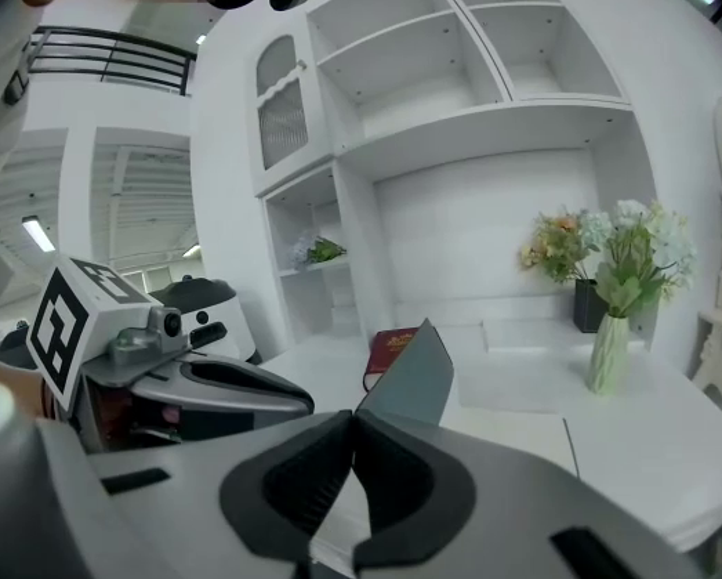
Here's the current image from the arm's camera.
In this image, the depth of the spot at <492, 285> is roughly 585 millimetres.
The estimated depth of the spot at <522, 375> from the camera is 315 millimetres.
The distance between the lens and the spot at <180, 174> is 1842 millimetres.
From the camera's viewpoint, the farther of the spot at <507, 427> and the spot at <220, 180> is the spot at <220, 180>.
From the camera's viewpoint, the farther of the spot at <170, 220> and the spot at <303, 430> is the spot at <170, 220>.
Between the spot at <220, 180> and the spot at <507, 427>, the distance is 1644 millimetres.
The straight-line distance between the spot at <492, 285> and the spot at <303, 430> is 668 millimetres.
